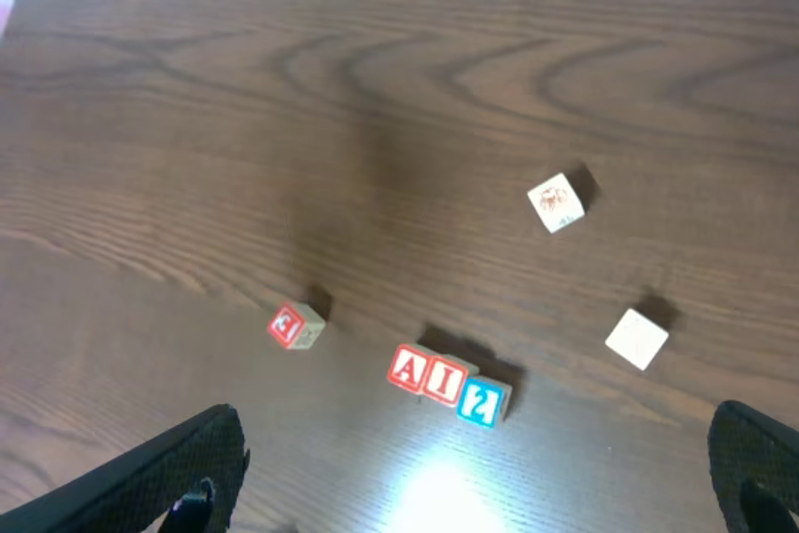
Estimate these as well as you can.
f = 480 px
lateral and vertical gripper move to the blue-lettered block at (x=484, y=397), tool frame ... right 0.4 inches, then down 6.3 inches
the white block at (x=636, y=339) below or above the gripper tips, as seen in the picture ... above
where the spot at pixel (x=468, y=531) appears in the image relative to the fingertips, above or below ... below
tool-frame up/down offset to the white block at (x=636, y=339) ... down 4.2 inches
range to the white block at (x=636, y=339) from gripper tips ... 9.9 inches
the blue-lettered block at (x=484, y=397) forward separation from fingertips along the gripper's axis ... 8.0 inches
